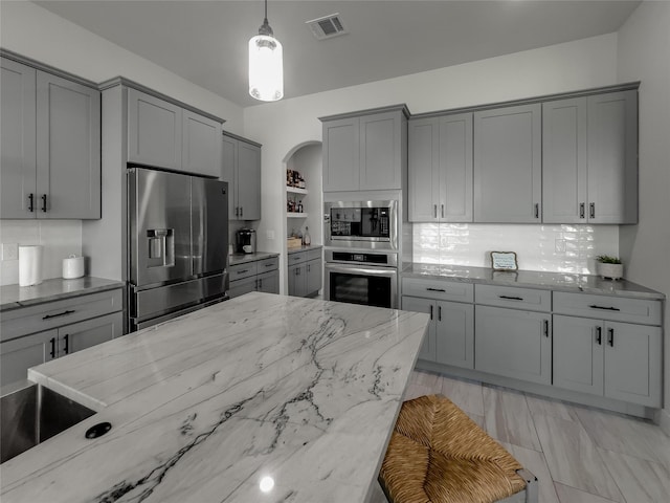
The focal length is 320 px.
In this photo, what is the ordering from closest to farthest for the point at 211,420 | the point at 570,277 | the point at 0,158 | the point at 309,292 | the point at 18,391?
the point at 211,420, the point at 18,391, the point at 0,158, the point at 570,277, the point at 309,292

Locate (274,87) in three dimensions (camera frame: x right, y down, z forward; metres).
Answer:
(-0.24, -0.66, 1.30)

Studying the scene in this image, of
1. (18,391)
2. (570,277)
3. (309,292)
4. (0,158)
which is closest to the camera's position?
(18,391)

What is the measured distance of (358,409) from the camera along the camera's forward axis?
793 millimetres

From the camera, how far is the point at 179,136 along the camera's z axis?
9.51 ft

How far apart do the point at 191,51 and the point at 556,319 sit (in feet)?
13.0

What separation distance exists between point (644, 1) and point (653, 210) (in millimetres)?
1524

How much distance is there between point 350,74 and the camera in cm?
351

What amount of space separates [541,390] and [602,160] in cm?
190

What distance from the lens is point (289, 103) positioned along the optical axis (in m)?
4.16

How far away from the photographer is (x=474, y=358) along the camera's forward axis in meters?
2.73

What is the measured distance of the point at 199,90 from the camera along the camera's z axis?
382cm

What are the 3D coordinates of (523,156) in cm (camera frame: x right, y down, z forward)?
(166, -83, 282)

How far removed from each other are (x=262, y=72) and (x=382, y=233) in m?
2.05

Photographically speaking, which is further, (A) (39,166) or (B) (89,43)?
(B) (89,43)

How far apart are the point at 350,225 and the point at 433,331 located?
50.3 inches

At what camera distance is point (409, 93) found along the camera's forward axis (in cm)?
352

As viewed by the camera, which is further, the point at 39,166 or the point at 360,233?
the point at 360,233

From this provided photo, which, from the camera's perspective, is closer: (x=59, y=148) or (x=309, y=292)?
(x=59, y=148)

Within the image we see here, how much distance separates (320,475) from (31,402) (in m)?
0.94

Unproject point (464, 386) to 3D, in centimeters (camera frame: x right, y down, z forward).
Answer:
(110, 115, 274)

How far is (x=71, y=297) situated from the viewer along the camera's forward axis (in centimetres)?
212

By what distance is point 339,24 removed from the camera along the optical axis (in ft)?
8.79
